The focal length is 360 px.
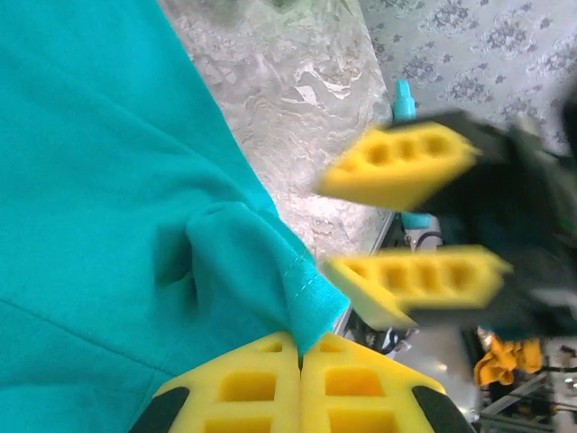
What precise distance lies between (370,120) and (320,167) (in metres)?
0.159

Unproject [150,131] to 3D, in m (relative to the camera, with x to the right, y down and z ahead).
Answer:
(-0.081, -0.049, 0.201)

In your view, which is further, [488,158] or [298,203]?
[298,203]

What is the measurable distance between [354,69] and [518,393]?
3.363m

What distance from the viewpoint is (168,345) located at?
188 mm

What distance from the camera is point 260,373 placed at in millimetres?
71

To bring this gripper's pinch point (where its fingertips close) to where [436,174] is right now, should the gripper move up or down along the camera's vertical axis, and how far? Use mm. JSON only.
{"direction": "up", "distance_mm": 53}

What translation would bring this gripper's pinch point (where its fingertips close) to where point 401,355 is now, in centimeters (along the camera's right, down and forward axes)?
(14.5, 15.2, 38.1)

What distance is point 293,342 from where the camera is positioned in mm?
82

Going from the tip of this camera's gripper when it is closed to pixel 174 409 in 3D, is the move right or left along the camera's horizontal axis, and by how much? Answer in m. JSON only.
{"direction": "left", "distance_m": 0.021}

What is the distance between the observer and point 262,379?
71 mm

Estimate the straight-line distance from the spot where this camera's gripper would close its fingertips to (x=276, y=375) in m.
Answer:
0.025

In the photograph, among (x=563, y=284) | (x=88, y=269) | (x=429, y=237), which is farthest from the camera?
(x=429, y=237)

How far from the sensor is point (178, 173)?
209 millimetres

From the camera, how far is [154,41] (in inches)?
8.46

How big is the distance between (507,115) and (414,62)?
6.74 inches

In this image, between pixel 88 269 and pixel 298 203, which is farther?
pixel 298 203

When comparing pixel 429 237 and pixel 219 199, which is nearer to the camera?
pixel 219 199

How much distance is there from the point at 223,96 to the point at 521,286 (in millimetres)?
224

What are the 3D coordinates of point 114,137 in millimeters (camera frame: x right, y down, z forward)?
(-94, -42, 185)

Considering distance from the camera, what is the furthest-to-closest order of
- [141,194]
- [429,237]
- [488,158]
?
[429,237]
[141,194]
[488,158]

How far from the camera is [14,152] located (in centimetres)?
15.1

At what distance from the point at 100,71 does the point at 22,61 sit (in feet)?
0.116

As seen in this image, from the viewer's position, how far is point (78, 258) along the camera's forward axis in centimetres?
16.4

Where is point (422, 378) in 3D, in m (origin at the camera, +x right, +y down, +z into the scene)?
(0.024, 0.030, 0.065)

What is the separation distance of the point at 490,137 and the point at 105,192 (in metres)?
0.184

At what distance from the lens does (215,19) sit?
0.264 meters
